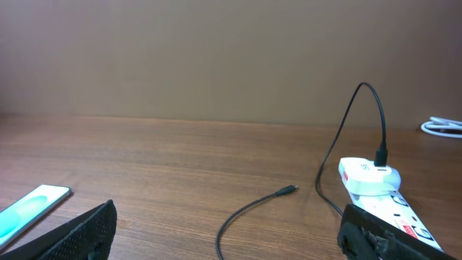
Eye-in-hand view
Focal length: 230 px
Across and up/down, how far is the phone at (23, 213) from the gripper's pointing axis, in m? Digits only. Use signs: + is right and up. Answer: [-0.313, -0.191]
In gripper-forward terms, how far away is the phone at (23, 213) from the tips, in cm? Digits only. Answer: 19.3
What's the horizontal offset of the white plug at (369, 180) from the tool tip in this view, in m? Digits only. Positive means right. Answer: +0.190
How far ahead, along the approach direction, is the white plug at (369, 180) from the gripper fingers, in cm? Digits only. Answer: 18.7
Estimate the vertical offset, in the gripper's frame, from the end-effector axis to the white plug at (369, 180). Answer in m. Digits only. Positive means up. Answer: -0.123
